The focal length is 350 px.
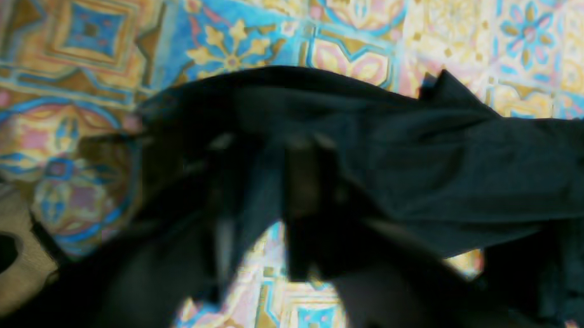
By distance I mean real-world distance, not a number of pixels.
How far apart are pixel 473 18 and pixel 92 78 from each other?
0.311 m

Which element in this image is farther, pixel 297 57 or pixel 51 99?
pixel 297 57

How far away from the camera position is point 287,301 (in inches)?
9.19

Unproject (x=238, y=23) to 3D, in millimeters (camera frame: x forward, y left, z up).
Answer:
(242, 38, 98)

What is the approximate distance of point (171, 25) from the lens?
22.5cm

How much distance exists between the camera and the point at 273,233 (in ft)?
0.766

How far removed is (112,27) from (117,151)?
80 millimetres

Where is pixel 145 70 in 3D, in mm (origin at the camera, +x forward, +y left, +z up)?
(216, 93, 59)

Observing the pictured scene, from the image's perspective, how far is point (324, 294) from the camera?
242 mm

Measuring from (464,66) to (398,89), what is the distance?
0.073 metres

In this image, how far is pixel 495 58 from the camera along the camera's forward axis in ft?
1.055

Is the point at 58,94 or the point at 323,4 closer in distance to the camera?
the point at 58,94

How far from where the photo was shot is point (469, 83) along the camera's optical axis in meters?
0.307

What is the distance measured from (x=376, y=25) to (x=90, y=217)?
24.8 centimetres

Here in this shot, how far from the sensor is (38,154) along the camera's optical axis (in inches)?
7.47

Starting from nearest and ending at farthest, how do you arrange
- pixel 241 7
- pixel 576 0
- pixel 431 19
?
pixel 241 7, pixel 431 19, pixel 576 0

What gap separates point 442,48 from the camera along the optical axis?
302 mm

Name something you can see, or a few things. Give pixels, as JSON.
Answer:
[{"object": "black shirt", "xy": [462, 167]}]
